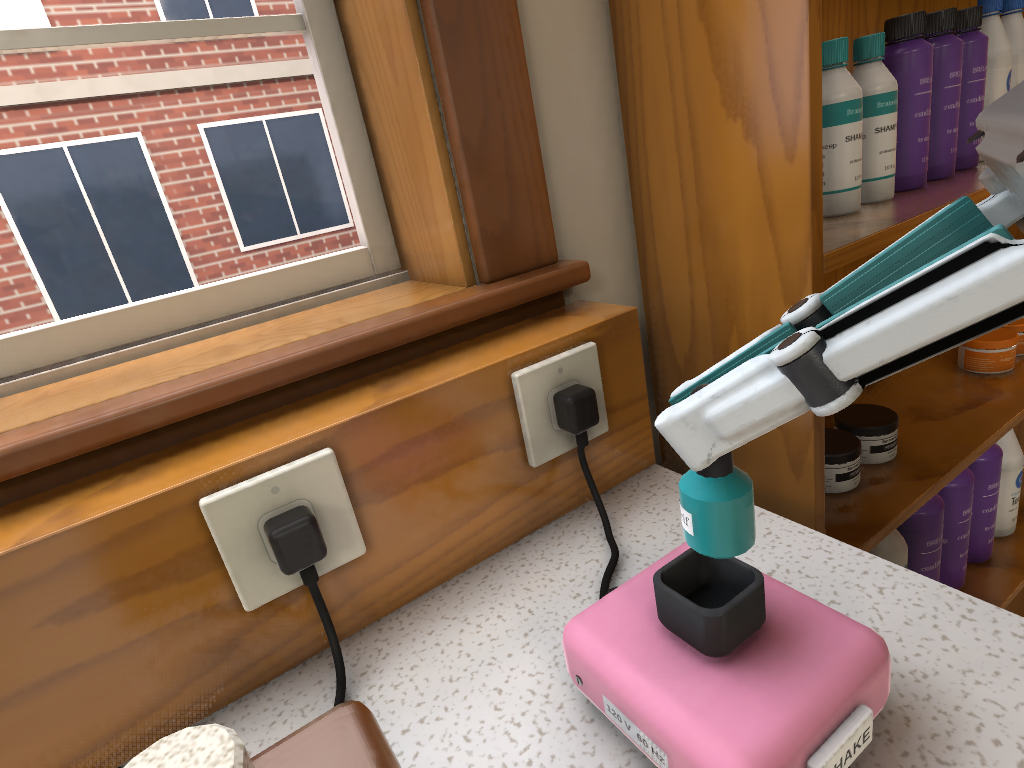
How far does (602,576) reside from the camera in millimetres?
444

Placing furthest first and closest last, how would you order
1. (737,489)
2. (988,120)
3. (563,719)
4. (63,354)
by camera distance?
(63,354)
(563,719)
(737,489)
(988,120)

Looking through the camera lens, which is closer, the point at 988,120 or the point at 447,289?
the point at 988,120

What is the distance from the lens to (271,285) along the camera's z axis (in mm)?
580

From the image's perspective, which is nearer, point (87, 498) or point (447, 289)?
point (87, 498)

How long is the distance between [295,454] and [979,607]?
43.2 centimetres

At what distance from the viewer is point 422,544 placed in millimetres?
453

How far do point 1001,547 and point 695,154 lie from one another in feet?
3.318

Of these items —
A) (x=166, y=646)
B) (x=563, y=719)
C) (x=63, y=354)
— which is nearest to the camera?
(x=563, y=719)

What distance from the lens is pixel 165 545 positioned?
35.5 cm

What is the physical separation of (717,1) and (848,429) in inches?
21.19

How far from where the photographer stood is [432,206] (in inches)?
21.33

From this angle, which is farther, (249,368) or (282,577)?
(249,368)

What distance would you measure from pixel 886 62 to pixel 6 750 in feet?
3.120

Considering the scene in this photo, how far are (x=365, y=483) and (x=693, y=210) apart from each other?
39.1 centimetres

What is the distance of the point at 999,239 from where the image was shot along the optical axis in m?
0.151

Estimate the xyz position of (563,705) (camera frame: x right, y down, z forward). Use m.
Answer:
(0.030, 0.189, 0.347)

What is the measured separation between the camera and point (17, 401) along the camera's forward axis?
0.455m

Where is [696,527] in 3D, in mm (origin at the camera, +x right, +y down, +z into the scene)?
(77, 60, 248)

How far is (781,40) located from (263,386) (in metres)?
0.459

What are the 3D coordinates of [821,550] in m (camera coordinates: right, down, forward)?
(0.223, 0.120, 0.426)

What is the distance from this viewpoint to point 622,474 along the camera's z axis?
0.557m

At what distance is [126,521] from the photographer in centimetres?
34.1
